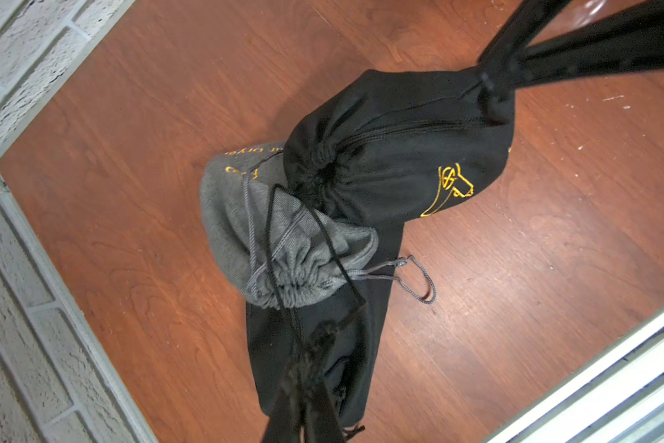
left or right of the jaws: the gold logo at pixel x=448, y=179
Right.
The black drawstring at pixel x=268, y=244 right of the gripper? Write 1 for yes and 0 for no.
0
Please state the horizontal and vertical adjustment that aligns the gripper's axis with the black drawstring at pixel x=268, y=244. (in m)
Left 0.028 m, then down 0.022 m.
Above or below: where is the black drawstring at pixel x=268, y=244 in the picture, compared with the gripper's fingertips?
Above.
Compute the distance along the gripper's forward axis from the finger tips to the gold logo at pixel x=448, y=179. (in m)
0.152 m.
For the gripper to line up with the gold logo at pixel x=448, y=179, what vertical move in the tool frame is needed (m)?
Up 0.012 m.
